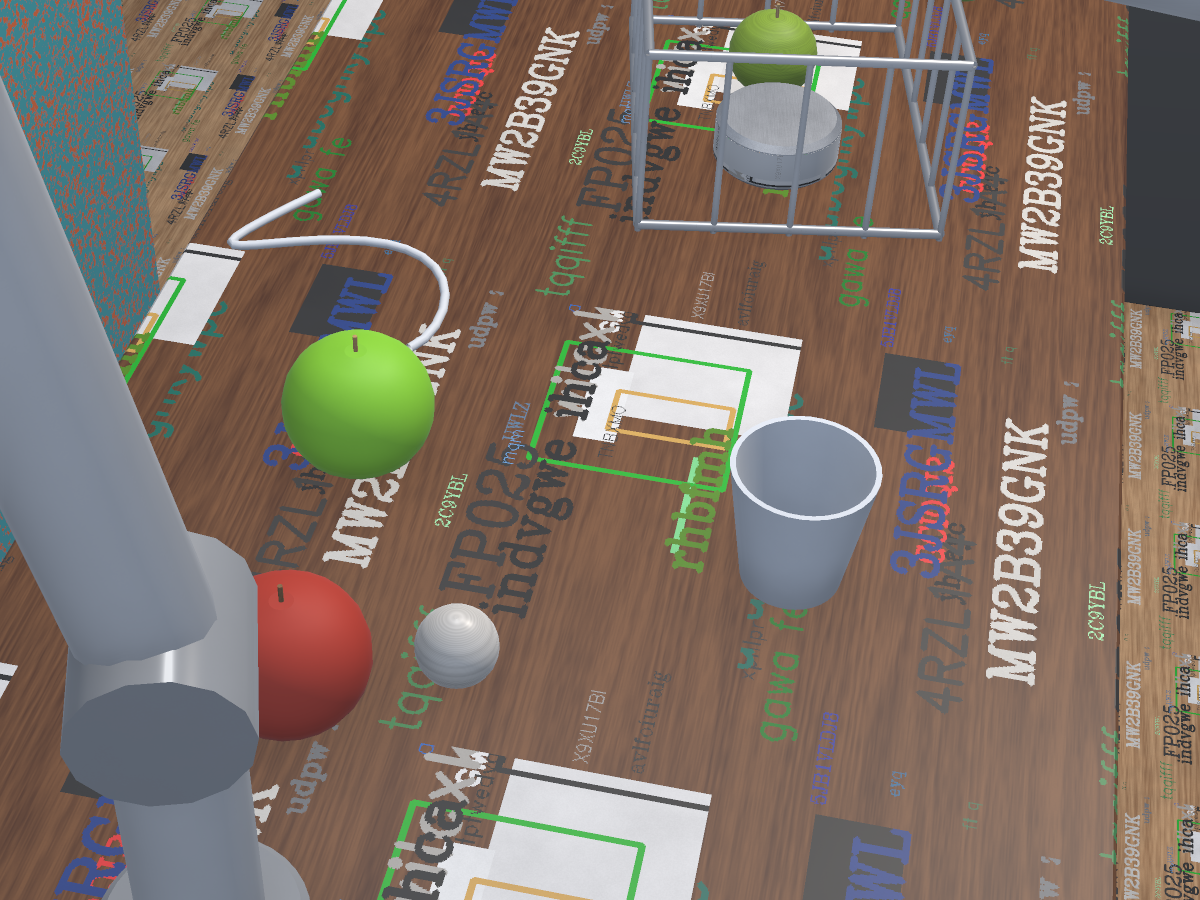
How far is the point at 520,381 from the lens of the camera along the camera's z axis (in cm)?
120.3

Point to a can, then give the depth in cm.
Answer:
(775, 136), 134.1 cm

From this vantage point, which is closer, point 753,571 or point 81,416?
point 81,416

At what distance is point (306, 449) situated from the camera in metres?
1.10

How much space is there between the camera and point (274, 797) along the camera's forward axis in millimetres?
972

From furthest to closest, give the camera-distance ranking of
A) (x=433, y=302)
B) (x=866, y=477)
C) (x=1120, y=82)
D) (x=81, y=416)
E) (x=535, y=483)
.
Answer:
1. (x=1120, y=82)
2. (x=433, y=302)
3. (x=535, y=483)
4. (x=866, y=477)
5. (x=81, y=416)

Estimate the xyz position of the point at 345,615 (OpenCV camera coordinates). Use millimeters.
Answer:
(-122, 79, 970)

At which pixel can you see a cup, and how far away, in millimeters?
[802, 485], 1093 millimeters

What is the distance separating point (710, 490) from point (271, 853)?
0.35 meters

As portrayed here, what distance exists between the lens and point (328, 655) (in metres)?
0.95

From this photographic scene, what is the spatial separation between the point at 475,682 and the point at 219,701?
293 mm

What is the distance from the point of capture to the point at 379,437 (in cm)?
108.9

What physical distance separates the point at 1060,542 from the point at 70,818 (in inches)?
21.46

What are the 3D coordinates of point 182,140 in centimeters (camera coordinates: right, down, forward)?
(-59.8, -44.3, 290.6)

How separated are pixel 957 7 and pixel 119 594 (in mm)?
771

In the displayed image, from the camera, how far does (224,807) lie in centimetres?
79.9

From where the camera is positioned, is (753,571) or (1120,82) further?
(1120,82)

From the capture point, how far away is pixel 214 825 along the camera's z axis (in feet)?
2.63

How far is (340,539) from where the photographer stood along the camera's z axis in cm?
110.1
